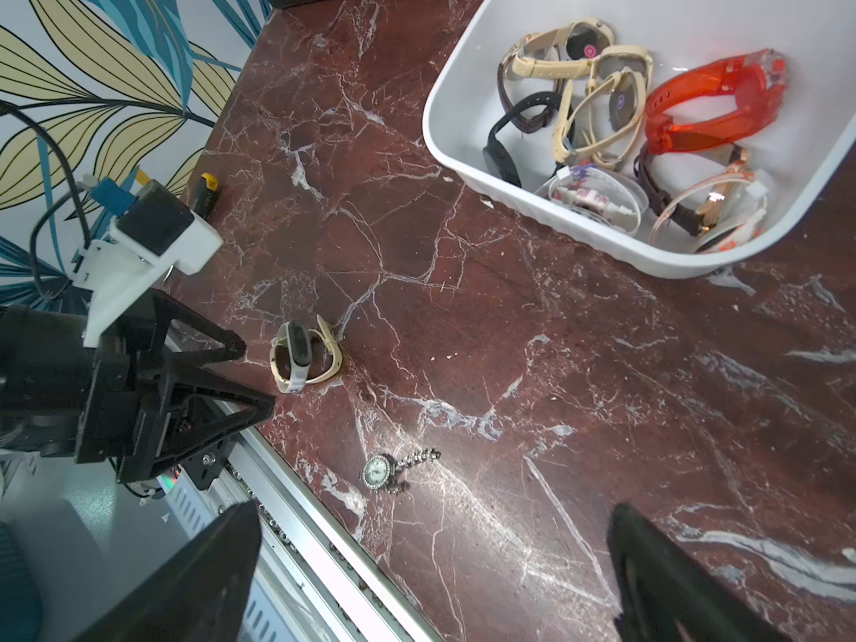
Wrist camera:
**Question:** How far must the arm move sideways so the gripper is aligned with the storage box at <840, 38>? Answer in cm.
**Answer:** Right by 22.1 centimeters

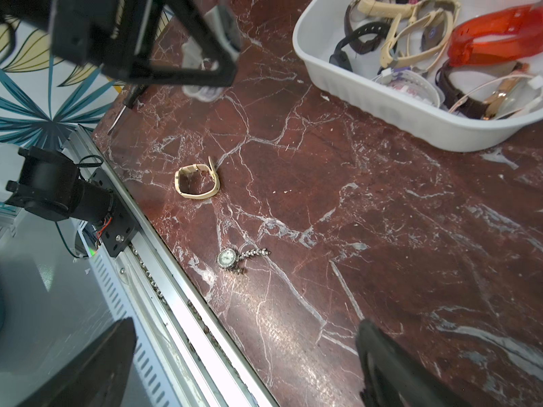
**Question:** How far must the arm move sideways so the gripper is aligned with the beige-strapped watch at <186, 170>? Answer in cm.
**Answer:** Left by 8.8 centimeters

